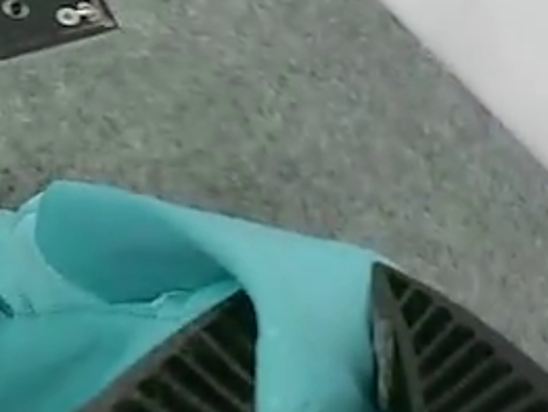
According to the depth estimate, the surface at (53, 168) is 40 centimeters from the camera.
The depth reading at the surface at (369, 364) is 12 centimeters.
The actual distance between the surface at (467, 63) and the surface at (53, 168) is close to 21 centimeters.
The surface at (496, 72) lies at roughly 47 centimeters from the camera.
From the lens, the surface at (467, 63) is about 48 centimeters away.
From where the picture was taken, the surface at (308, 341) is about 12 centimeters away.
